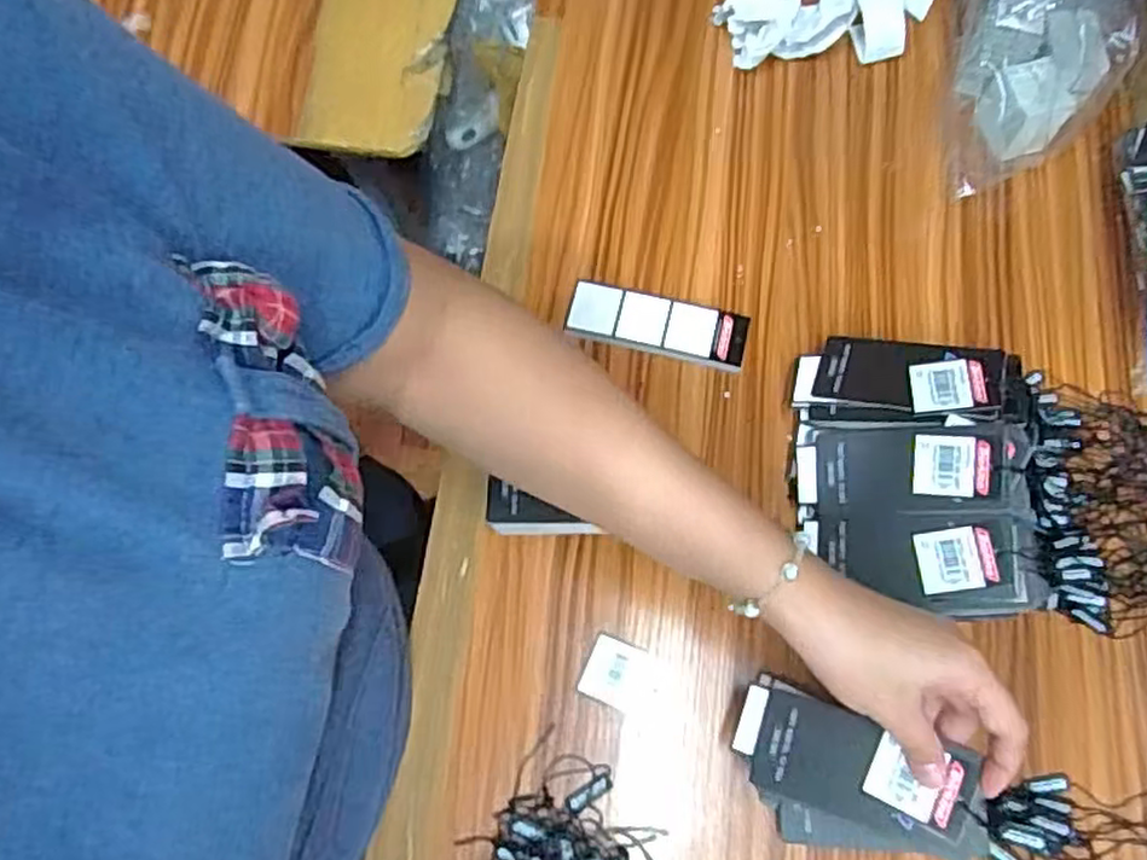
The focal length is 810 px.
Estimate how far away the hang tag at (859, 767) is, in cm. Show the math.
Edge pixels: (732, 739), (988, 838)
Real size ≈ 14.0 cm
Size in the image = √((988 - 732)² + (838 - 739)²) = 274 px
Depth = focal length × real size / size in the image = 810 × 14.0 / 274 = 41.4 cm
